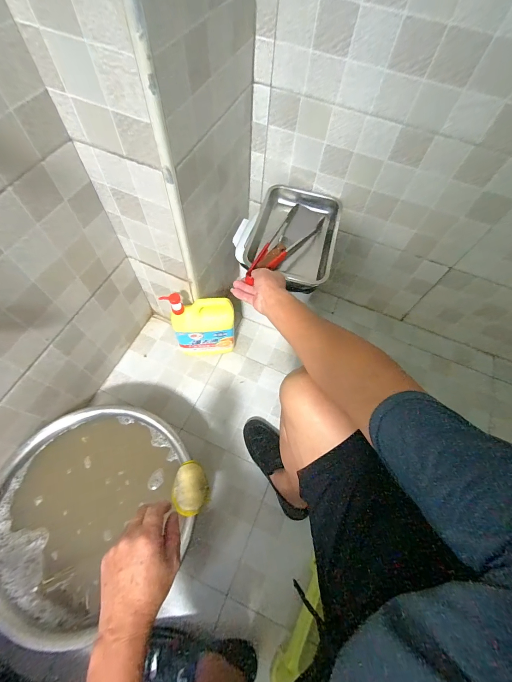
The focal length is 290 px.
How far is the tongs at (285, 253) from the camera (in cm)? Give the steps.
Edge pixels: (299, 206), (244, 280)
Real size ≈ 22.7 cm
Size in pixels = √((299 - 244)² + (280 - 206)²) = 92 px
Depth = focal length · real size / size in pixels = 290 · 22.7 / 92 = 71.6 cm
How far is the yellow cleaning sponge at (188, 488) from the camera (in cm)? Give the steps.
Edge pixels: (190, 460), (190, 517)
Real size ≈ 13.6 cm
Size in pixels = 517 - 460 = 57 px
Depth = focal length · real size / size in pixels = 290 · 13.6 / 57 = 69.2 cm
